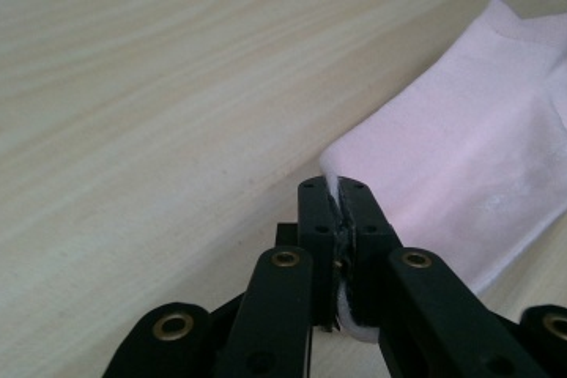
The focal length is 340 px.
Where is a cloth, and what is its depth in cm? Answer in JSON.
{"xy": [478, 155], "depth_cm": 12.6}
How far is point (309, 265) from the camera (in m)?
0.070
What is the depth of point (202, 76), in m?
0.178
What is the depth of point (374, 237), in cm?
7.8
